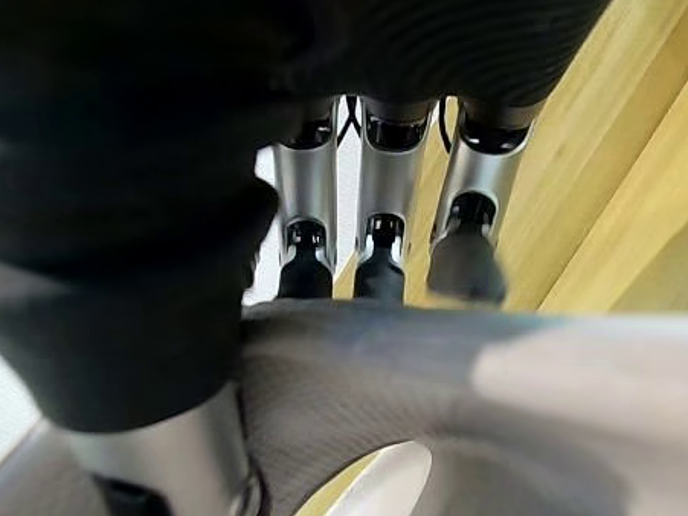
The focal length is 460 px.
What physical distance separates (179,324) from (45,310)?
0.01 m

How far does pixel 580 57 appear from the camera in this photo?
18.5 cm

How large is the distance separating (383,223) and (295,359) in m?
0.07

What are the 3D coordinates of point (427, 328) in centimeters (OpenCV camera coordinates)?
(1.1, 1.0, 6.2)

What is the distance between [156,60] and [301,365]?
1.68 inches

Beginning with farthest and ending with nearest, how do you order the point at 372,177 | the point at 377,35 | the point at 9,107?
the point at 372,177, the point at 377,35, the point at 9,107

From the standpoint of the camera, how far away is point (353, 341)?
65mm

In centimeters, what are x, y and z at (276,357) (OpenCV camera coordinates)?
(-1.0, 1.5, 6.7)

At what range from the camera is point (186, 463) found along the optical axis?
0.186 ft

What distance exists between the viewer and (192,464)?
0.189 ft

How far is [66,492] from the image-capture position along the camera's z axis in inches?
2.23

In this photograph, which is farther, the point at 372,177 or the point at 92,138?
the point at 372,177

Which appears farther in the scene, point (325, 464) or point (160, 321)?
point (325, 464)

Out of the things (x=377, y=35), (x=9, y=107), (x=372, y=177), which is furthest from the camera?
(x=372, y=177)

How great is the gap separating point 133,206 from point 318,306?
3.5 centimetres

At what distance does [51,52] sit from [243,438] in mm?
53

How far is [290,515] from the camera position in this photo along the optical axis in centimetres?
7.7

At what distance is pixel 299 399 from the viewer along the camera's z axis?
0.221 feet

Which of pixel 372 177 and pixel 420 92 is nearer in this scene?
pixel 420 92

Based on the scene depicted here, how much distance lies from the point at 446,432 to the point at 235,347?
0.03m

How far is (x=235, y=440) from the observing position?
63mm

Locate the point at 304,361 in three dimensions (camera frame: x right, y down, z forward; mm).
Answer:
(-6, 15, 66)

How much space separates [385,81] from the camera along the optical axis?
6.7 cm
